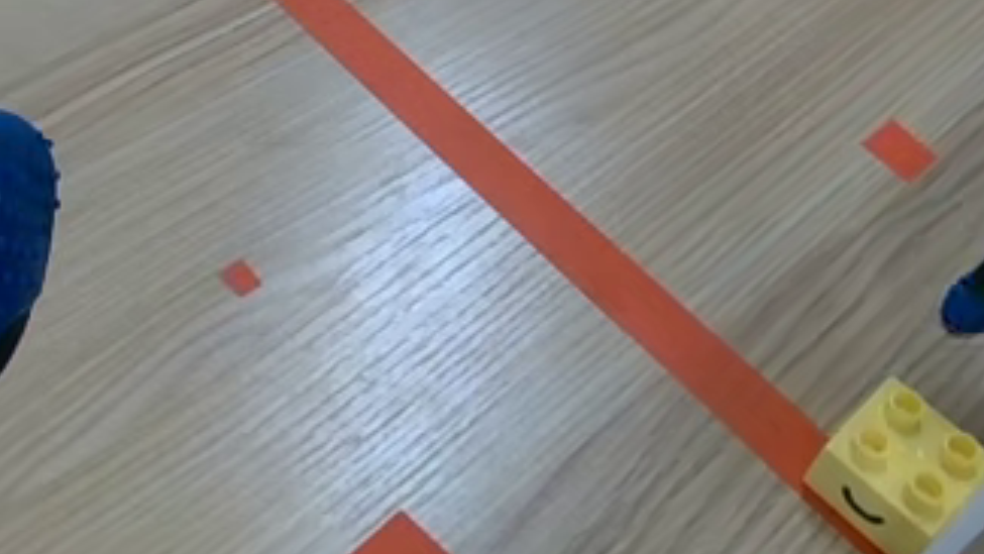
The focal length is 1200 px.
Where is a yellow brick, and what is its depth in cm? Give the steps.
Location: (897, 467)
Edge pixels: (851, 522), (944, 418)
Size in pixels = √((944 − 851)² + (522 − 418)²) = 140 px
Real size ≈ 3.5 cm
Distance = focal length × real size / size in pixels = 1200 × 3.5 / 140 = 30.0 cm
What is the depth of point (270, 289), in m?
0.329
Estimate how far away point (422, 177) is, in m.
0.361
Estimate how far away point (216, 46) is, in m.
0.387
